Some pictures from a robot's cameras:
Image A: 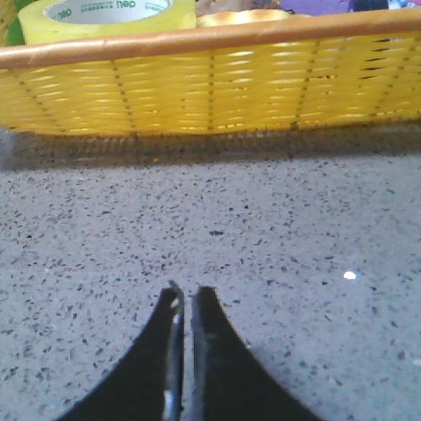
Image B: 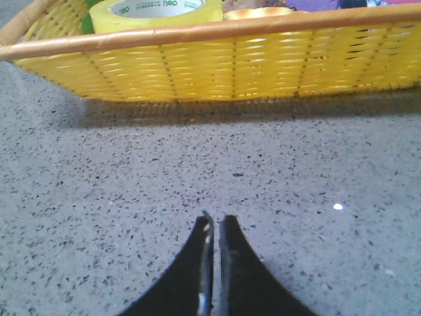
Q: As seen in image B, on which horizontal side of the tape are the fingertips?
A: right
